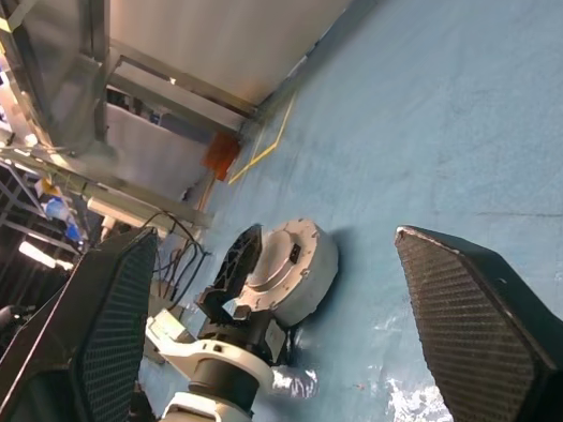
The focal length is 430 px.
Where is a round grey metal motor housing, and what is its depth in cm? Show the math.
Position in the image: (296, 267)
Edges: (272, 311), (316, 223)
Size in the image = √((316 − 272)² + (311 − 223)²) = 98 px
Physical size ≈ 7.5 cm
Depth = focal length × physical size / size in the image = 430 × 7.5 / 98 = 32.9 cm
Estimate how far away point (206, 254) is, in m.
0.84
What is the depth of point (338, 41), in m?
0.60
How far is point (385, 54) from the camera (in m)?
0.42
